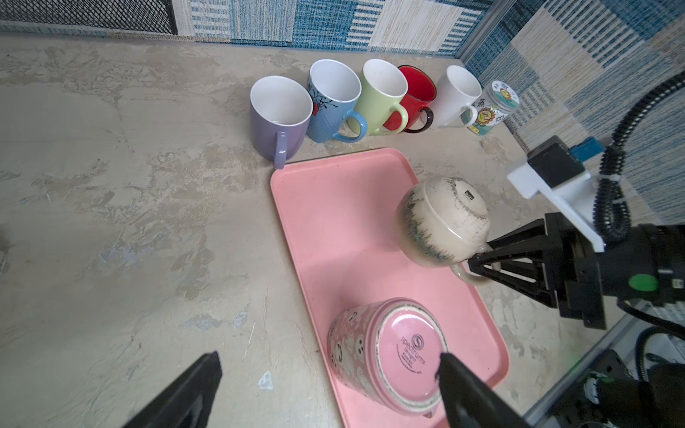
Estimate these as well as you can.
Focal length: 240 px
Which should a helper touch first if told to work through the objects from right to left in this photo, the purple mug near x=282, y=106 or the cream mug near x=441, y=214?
the cream mug
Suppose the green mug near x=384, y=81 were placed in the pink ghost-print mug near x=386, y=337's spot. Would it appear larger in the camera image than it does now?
yes
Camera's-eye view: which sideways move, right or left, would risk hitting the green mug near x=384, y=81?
right
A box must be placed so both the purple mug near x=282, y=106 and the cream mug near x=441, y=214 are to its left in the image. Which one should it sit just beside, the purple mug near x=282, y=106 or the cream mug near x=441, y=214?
the cream mug
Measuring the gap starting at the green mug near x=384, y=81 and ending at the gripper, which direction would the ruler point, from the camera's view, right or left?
left
